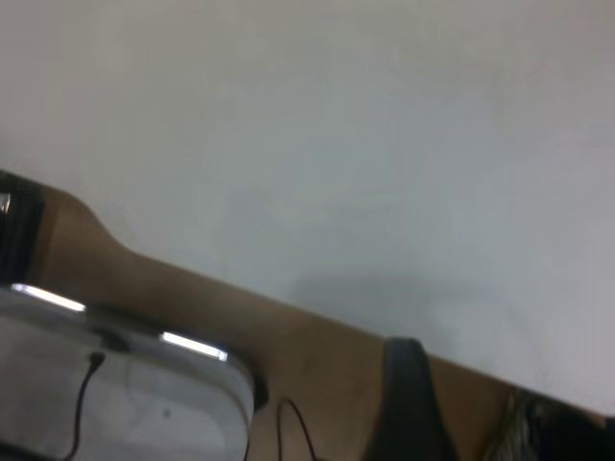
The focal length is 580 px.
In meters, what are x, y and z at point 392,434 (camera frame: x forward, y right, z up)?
(0.090, 0.014, -0.031)

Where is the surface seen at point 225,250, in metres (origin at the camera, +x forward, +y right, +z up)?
(0.427, -0.056, -0.011)

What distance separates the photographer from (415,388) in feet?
0.335

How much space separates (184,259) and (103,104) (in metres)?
0.128

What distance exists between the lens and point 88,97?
0.429 m

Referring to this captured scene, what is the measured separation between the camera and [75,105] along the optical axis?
16.86 inches

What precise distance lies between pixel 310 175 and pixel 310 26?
11.1 cm

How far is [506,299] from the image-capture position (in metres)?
0.434

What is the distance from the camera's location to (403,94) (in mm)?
439

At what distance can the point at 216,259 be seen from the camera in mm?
426

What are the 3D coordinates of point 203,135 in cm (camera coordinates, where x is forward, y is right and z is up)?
(43.1, -7.3, 7.3)

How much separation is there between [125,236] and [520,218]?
0.953 ft

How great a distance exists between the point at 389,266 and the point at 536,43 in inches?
7.96

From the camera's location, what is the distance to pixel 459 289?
433 mm

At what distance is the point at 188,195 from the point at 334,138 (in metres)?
0.116

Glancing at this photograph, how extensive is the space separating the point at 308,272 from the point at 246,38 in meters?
0.179

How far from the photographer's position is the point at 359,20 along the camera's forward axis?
1.443 feet

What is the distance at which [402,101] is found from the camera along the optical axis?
43.9 centimetres
